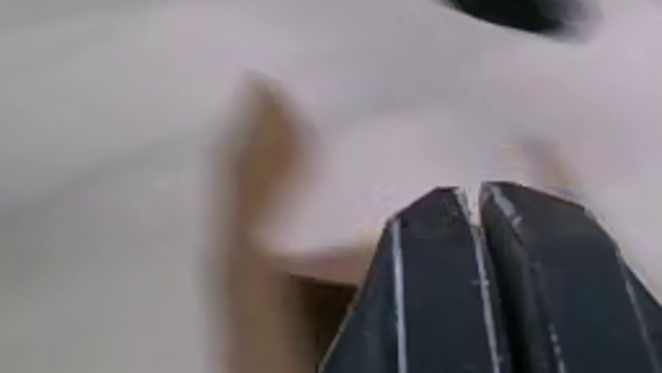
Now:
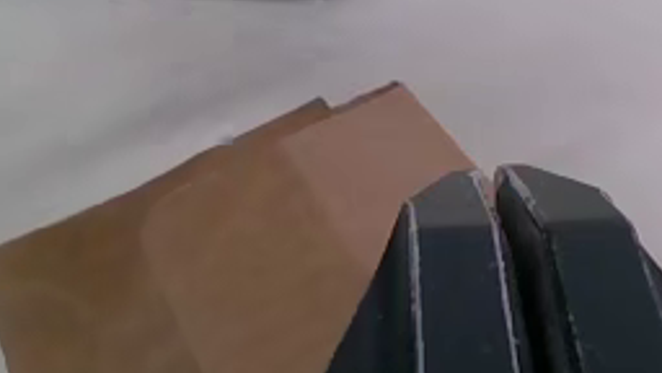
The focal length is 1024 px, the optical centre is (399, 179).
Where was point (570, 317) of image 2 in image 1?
on the gripper
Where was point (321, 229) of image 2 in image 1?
hidden
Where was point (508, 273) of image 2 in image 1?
on the gripper
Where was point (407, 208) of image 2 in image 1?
on the gripper
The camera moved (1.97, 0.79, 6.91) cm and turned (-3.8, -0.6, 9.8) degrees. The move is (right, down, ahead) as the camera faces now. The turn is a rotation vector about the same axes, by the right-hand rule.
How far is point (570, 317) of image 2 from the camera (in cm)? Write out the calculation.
In image 1: it moves with the camera, so can't triangulate
Estimated depth ~ 6.8 cm
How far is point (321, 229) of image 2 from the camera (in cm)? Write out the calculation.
In image 1: hidden, so can't triangulate
Estimated depth ~ 12.3 cm
